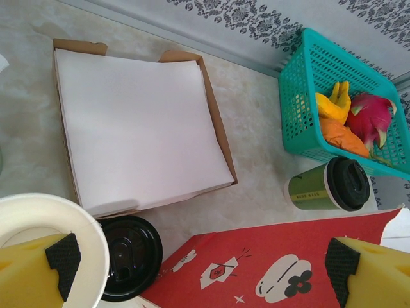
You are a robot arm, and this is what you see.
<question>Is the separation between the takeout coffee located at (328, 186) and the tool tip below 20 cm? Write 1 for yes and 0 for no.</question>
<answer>0</answer>
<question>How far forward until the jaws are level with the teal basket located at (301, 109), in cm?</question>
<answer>I'd say 39.2 cm.</answer>
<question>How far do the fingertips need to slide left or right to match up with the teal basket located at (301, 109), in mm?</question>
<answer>Should be 184 mm right.</answer>
